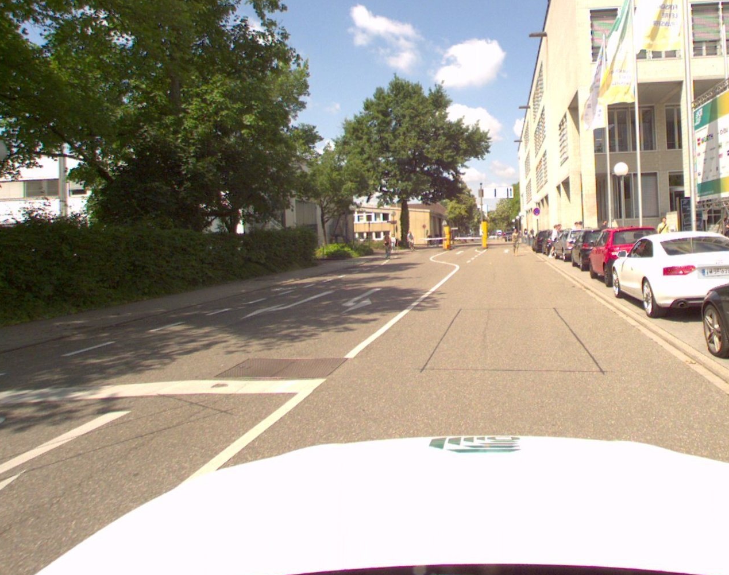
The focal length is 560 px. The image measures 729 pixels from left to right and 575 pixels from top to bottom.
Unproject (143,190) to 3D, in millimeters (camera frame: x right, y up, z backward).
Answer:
(-6852, 3171, -19280)

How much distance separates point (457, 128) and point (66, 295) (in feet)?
150

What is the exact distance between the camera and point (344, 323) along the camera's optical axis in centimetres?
1025

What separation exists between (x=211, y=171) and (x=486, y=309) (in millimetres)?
12373

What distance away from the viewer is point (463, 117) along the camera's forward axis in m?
54.4

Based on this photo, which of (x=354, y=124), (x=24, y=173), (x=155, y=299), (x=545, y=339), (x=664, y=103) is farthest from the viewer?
(x=354, y=124)

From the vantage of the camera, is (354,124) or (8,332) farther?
(354,124)

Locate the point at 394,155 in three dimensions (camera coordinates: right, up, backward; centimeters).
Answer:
(327, 1320, -5585)

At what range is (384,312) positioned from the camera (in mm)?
11506

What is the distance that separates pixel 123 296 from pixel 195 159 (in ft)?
19.3

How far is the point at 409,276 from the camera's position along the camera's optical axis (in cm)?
2083

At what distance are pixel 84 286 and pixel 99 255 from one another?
80cm

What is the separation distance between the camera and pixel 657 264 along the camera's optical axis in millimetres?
8455

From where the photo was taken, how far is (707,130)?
50.3 feet

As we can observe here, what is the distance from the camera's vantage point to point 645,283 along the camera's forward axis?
8814 millimetres

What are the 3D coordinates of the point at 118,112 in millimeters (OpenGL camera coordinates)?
(-7584, 5560, -18924)

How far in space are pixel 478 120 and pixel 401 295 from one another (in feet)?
147

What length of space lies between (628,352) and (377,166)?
5117 cm

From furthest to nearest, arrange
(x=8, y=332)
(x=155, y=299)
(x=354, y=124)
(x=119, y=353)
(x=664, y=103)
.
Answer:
(x=354, y=124) > (x=664, y=103) > (x=155, y=299) > (x=8, y=332) > (x=119, y=353)

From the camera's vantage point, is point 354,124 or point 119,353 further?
point 354,124

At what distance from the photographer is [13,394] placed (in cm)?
738

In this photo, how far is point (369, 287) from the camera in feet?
57.4

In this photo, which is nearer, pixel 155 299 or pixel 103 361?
pixel 103 361
